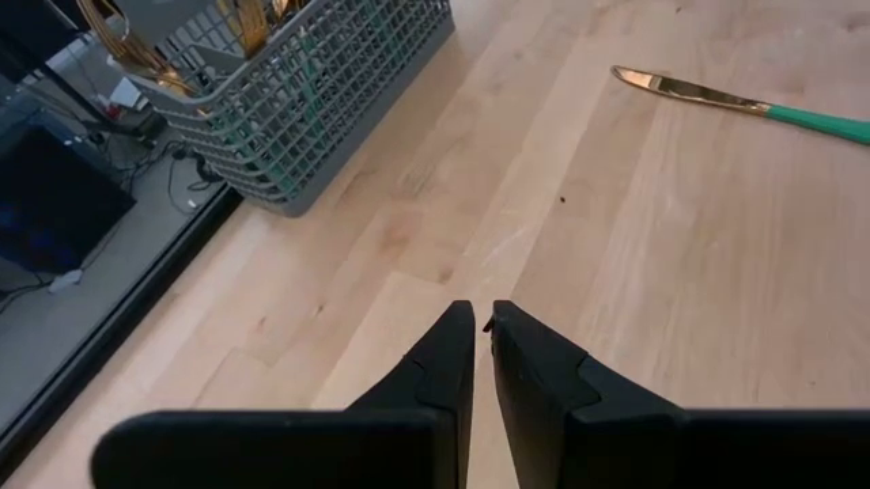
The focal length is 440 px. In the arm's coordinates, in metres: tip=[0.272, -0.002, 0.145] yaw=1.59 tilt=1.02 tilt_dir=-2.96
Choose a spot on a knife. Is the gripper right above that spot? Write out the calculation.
Knife: pixel (734, 101)
Spot straight below the gripper: (535, 462)
Error right in the picture ≈ 0.180 m
Error up in the picture ≈ 0.235 m
Picture right, in the arm's axes = (cos(yaw), sin(yaw)) = (cos(1.59), sin(1.59)) = (-0.019, 1.000)
Picture up, in the arm's axes = (-sin(yaw), cos(yaw)) = (-1.000, -0.019)
Move = error right · picture right + error up · picture up = 0.180 · (-0.019, 1.000) + 0.235 · (-1.000, -0.019) = (-0.238, 0.176) m
Goal = tip + move = (0.272, -0.002) + (-0.238, 0.176) = (0.034, 0.174) m
Distance to move = √((-0.238)² + 0.176²) = 0.296 m
Lined up (within 0.02 m)? 0.296 ≥ 0.02, so no
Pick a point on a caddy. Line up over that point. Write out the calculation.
Caddy: pixel (314, 95)
Spot straight below the gripper: (535, 462)
Error right in the picture ≈ -0.147 m
Error up in the picture ≈ 0.285 m
Picture right, in the arm's axes = (cos(yaw), sin(yaw)) = (cos(1.59), sin(1.59)) = (-0.019, 1.000)
Picture up, in the arm's axes = (-sin(yaw), cos(yaw)) = (-1.000, -0.019)
Move = error right · picture right + error up · picture up = -0.147 · (-0.019, 1.000) + 0.285 · (-1.000, -0.019) = (-0.282, -0.152) m
Goal = tip + move = (0.272, -0.002) + (-0.282, -0.152) = (-0.010, -0.154) m
Distance to move = √((-0.282)² + (-0.152)²) = 0.320 m
Lined up before moving (within 0.02 m)? 0.320 ≥ 0.02, so no
